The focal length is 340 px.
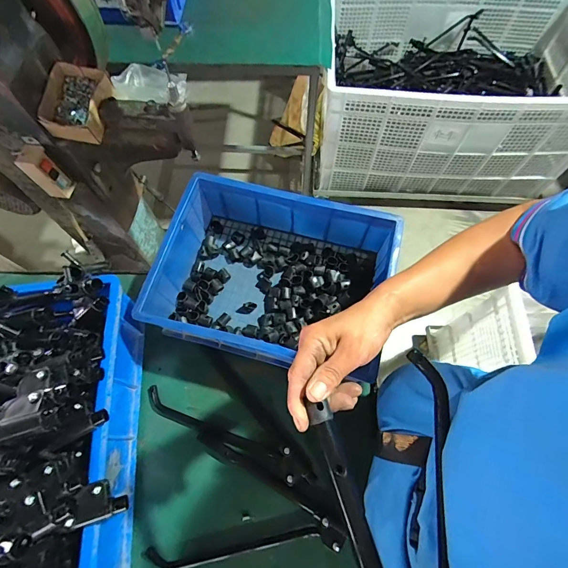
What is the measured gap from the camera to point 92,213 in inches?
37.27

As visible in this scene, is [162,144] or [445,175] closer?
[162,144]

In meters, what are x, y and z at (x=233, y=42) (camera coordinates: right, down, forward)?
(-0.154, -0.740, 1.056)

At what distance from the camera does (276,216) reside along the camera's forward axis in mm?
730

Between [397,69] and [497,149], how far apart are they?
62.2 cm

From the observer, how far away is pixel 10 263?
3.677ft

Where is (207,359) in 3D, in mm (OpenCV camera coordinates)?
(-151, 149, 680)

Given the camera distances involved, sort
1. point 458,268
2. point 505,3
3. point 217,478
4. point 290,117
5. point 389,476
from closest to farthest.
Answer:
point 458,268, point 389,476, point 217,478, point 505,3, point 290,117

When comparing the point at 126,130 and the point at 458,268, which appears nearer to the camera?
the point at 458,268

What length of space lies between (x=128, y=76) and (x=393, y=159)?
3.469ft

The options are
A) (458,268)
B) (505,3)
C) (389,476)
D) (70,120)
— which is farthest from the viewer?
(505,3)

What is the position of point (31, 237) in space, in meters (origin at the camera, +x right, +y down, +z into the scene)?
(-1.257, -0.229, 1.715)

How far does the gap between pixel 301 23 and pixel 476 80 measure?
34.44 inches

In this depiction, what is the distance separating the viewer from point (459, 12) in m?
1.452

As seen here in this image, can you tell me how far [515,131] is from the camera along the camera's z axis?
1.220 meters

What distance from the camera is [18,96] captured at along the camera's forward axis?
0.610 metres

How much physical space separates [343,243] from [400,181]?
3.193ft

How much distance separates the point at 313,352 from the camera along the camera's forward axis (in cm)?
31.0

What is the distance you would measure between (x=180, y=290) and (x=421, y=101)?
1020 millimetres

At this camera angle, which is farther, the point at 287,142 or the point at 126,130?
the point at 287,142

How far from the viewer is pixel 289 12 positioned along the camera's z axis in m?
1.086

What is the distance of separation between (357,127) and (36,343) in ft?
4.148

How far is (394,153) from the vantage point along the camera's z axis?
1.417 meters
